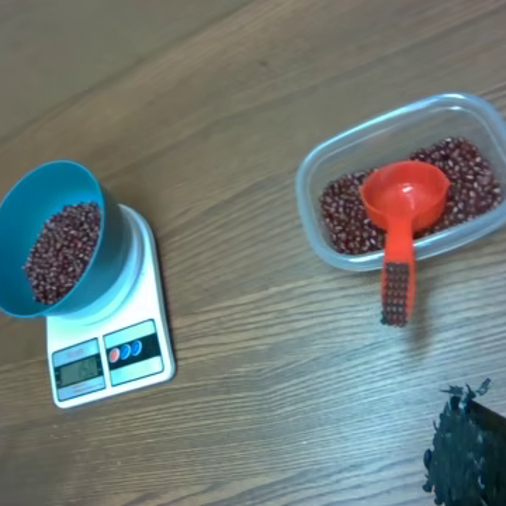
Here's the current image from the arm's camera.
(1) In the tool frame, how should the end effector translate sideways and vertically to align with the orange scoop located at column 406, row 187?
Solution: Right 14.8 centimetres and down 3.4 centimetres.
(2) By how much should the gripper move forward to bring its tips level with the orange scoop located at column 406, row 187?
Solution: 28.3 centimetres.
